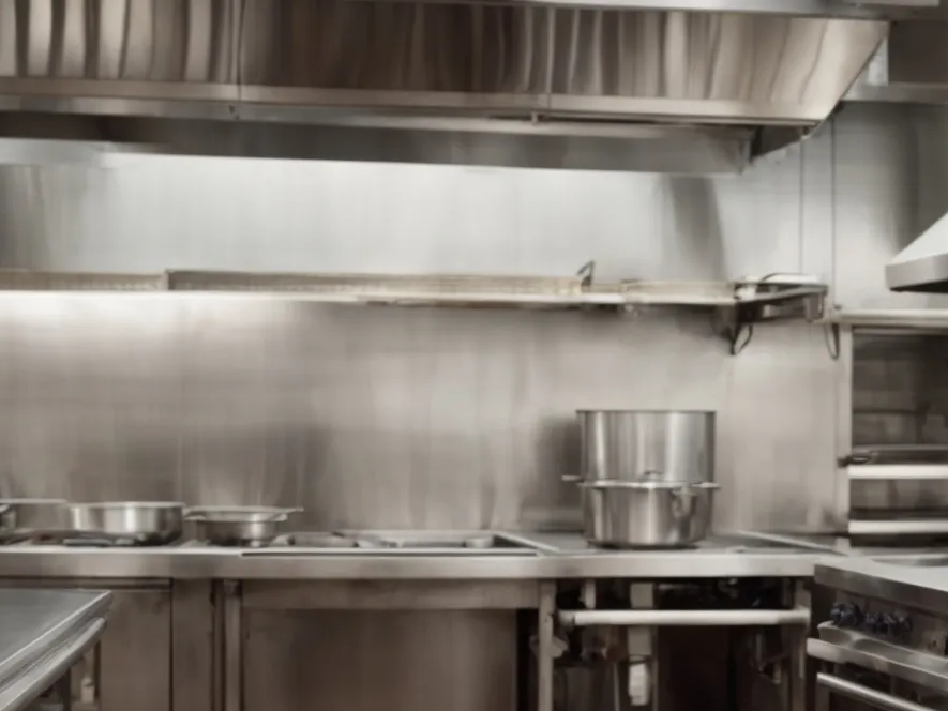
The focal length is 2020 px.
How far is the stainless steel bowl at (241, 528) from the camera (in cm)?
560.2
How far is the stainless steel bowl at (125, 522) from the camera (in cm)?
562.9
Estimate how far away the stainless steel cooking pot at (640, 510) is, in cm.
523.8
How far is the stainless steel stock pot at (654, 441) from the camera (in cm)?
550.8
